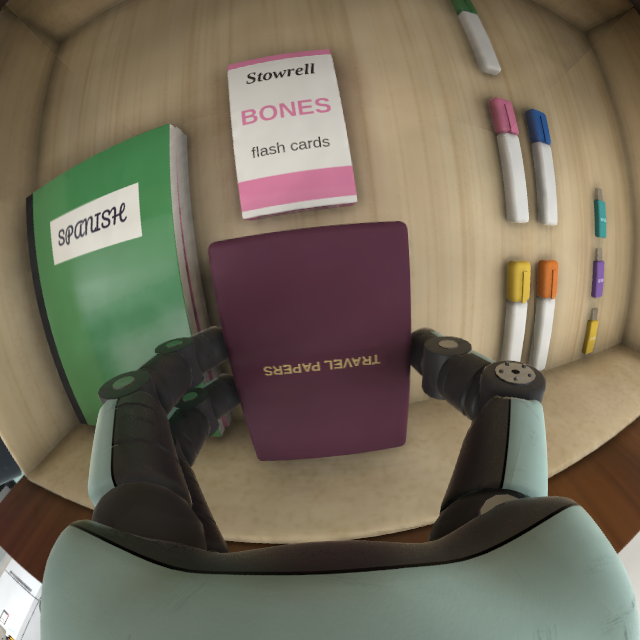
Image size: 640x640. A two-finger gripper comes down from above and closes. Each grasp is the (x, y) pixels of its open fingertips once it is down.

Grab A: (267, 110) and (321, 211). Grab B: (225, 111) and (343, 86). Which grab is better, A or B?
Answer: B

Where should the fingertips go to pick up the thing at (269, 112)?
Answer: [[228, 142], [351, 123]]

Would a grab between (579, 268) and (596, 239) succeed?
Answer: No

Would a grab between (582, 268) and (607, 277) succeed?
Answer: Yes

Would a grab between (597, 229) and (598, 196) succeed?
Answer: No

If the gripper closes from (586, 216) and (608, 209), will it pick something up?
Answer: Yes

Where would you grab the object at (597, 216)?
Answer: [[585, 204], [609, 224]]

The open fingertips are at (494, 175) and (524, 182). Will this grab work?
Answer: Yes

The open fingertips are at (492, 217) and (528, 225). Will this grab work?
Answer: No

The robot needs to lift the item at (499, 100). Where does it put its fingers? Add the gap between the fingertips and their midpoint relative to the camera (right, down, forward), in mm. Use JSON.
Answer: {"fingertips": [[490, 155], [524, 162]], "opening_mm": 41, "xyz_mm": [161, -138, 166]}

